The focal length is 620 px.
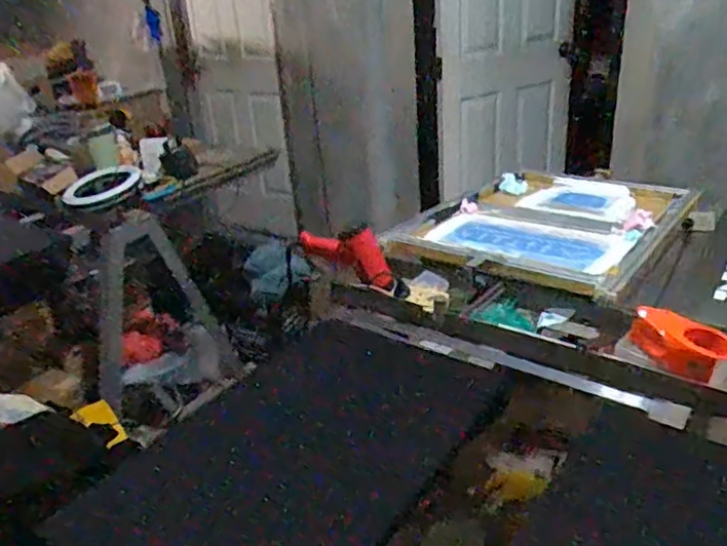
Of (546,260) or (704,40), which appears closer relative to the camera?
(546,260)

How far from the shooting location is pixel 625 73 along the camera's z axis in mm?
2333

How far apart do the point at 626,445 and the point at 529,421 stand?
160 mm

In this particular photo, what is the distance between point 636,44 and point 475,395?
1.760 m

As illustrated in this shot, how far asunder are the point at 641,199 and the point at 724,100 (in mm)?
822

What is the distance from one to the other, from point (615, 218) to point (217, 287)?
1.236 meters

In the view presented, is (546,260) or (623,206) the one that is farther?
(623,206)

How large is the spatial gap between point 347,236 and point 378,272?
100mm

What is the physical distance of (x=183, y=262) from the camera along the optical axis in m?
0.650

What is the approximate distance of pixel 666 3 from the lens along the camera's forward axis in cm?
214.6

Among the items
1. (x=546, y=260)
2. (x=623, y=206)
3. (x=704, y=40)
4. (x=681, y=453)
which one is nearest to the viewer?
(x=681, y=453)

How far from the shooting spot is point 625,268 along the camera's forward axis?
1.202 metres

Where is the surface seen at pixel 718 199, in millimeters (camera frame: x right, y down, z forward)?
(1287, -266, 2243)

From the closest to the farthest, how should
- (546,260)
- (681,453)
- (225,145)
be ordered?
1. (225,145)
2. (681,453)
3. (546,260)

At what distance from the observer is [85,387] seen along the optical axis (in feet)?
1.515

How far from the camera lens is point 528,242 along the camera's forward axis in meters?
1.454

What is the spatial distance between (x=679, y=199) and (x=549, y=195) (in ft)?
1.088

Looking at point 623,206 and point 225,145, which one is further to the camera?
point 623,206

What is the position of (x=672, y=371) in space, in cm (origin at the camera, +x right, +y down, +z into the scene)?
(49.2, 15.6, 98.5)

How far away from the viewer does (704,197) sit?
2.272 meters

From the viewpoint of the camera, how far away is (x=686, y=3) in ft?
6.920

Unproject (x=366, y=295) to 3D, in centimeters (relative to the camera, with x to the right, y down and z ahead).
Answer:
(0.5, 4.6, 128.6)

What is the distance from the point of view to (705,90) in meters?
2.202
